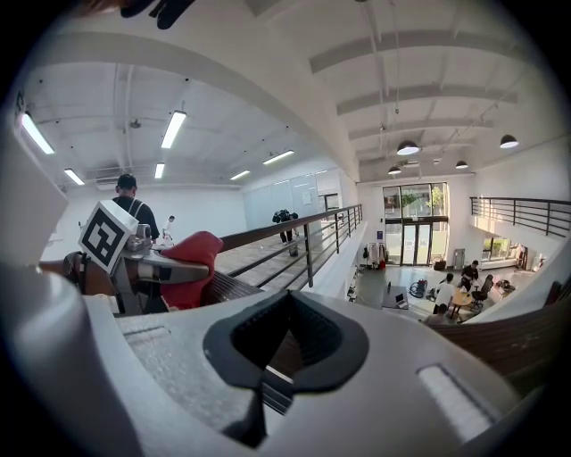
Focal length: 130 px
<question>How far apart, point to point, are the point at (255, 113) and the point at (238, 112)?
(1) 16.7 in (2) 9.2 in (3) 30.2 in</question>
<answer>(1) 16.7 in</answer>
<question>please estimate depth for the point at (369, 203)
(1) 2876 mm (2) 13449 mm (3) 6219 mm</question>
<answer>(3) 6219 mm</answer>
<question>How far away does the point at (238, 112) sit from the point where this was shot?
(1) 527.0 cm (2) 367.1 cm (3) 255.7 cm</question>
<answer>(3) 255.7 cm</answer>
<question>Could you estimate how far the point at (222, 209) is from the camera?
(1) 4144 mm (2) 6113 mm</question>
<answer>(2) 6113 mm</answer>
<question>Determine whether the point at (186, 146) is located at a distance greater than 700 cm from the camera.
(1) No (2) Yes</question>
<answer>(1) No</answer>
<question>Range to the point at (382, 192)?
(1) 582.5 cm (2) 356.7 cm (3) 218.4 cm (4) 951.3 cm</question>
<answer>(1) 582.5 cm</answer>
